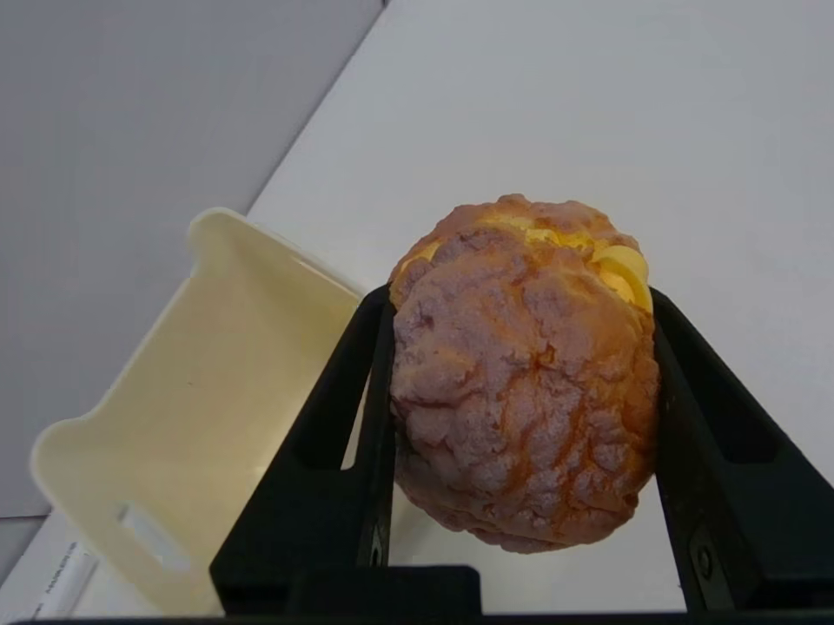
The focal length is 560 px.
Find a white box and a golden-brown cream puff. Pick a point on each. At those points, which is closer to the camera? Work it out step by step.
White box: pixel (199, 408), depth ~ 24.9 cm
Golden-brown cream puff: pixel (525, 369), depth ~ 9.6 cm
Comparison: 9.6 < 24.9
Closer: golden-brown cream puff
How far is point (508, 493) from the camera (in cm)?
9.9
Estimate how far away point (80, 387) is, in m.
0.33
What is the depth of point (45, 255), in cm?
28.5
